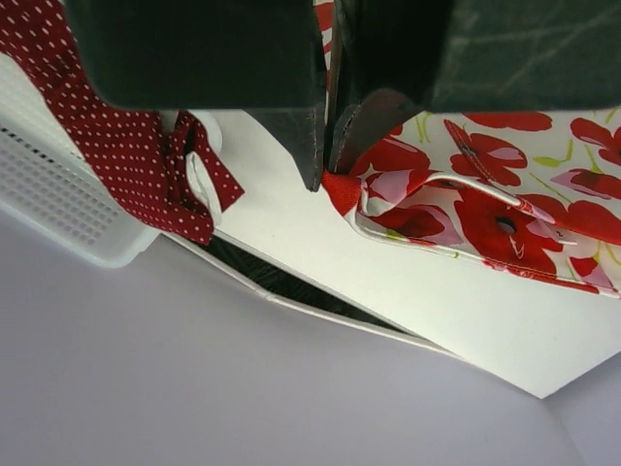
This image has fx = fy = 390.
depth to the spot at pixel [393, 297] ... 63.5 centimeters
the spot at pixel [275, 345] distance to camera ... 56.4 centimeters
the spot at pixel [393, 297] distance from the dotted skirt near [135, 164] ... 43.8 centimeters
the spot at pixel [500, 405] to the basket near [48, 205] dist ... 80.0 centimeters
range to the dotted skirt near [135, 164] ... 40.0 centimeters
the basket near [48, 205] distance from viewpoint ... 48.0 centimeters
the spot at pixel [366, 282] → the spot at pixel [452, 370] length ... 26.3 centimeters
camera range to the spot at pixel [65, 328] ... 40.4 centimeters
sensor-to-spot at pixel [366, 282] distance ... 62.0 centimeters
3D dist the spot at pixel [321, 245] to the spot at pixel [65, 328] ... 34.3 centimeters
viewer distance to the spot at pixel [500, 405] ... 70.0 centimeters
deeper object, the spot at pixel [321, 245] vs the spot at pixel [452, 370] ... the spot at pixel [452, 370]
